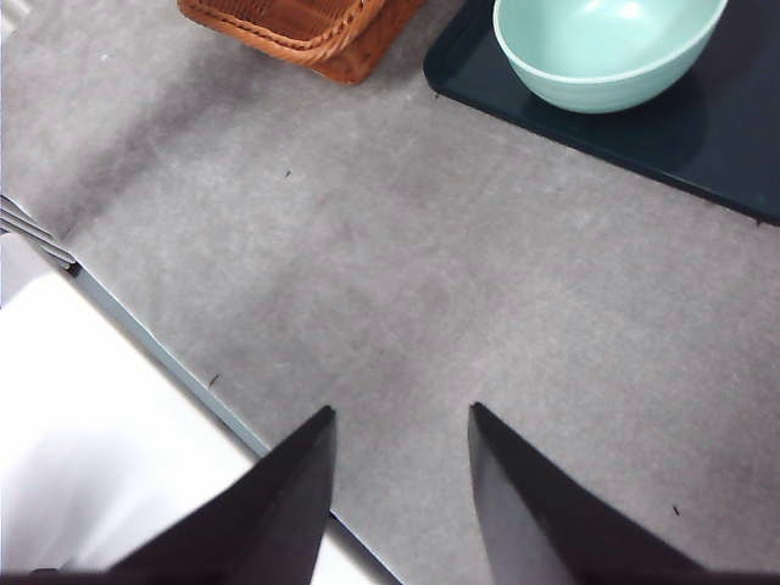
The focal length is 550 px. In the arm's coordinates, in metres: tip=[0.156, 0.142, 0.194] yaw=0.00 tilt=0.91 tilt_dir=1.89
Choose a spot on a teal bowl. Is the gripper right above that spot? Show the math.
Teal bowl: pixel (589, 55)
Spot straight below the gripper: (534, 505)
Error right in the image ≈ 0.065 m
Error up in the image ≈ 0.266 m
Image right, in the arm's axes = (cos(yaw), sin(yaw)) = (cos(0.00), sin(0.00)) = (1.000, 0.000)
Image up, in the arm's axes = (-sin(yaw), cos(yaw)) = (0.000, 1.000)
Move = error right × image right + error up × image up = 0.065 × (1.000, 0.000) + 0.266 × (0.000, 1.000) = (0.065, 0.266) m
New position = tip + move = (0.156, 0.142) + (0.065, 0.266) = (0.221, 0.408) m
Length of the move = √(0.065² + 0.266²) = 0.274 m
Lined up (within 0.02 m)? 0.274 ≥ 0.02, so no
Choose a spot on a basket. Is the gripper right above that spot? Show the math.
Basket: pixel (339, 39)
Spot straight below the gripper: (534, 505)
Error right in the image ≈ -0.082 m
Error up in the image ≈ 0.275 m
Image right, in the arm's axes = (cos(yaw), sin(yaw)) = (cos(0.00), sin(0.00)) = (1.000, 0.000)
Image up, in the arm's axes = (-sin(yaw), cos(yaw)) = (0.000, 1.000)
Move = error right × image right + error up × image up = -0.082 × (1.000, 0.000) + 0.275 × (0.000, 1.000) = (-0.082, 0.275) m
New position = tip + move = (0.156, 0.142) + (-0.082, 0.275) = (0.074, 0.417) m
Length of the move = √((-0.082)² + 0.275²) = 0.287 m
Lined up (within 0.02 m)? 0.287 ≥ 0.02, so no
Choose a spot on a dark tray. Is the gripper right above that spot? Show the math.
Dark tray: pixel (705, 139)
Spot straight below the gripper: (534, 505)
Error right in the image ≈ 0.115 m
Error up in the image ≈ 0.185 m
Image right, in the arm's axes = (cos(yaw), sin(yaw)) = (cos(0.00), sin(0.00)) = (1.000, 0.000)
Image up, in the arm's axes = (-sin(yaw), cos(yaw)) = (0.000, 1.000)
Move = error right × image right + error up × image up = 0.115 × (1.000, 0.000) + 0.185 × (0.000, 1.000) = (0.115, 0.185) m
New position = tip + move = (0.156, 0.142) + (0.115, 0.185) = (0.271, 0.327) m
Length of the move = √(0.115² + 0.185²) = 0.218 m
Lined up (within 0.02 m)? 0.218 ≥ 0.02, so no
